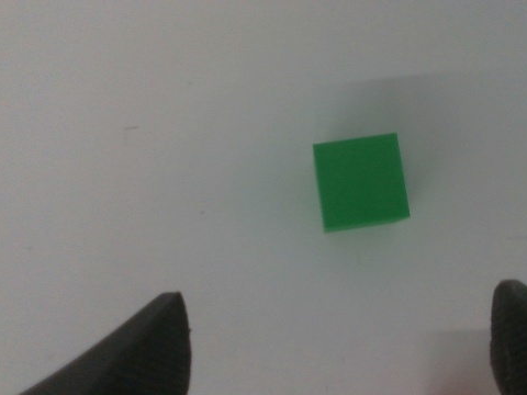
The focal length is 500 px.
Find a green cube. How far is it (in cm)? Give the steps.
Pixel: (357, 162)
Opposite edges: (354, 139), (367, 224)
Size in the image = sqrt((367 - 354)^2 + (224 - 139)^2) = 86 px
Actual size ≈ 4.8 cm
Distance from the camera = focal length * actual size / size in the image = 500 * 4.8 / 86 = 27.9 cm
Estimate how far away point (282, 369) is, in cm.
31.5
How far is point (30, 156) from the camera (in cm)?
33.3
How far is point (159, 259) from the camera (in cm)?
32.4
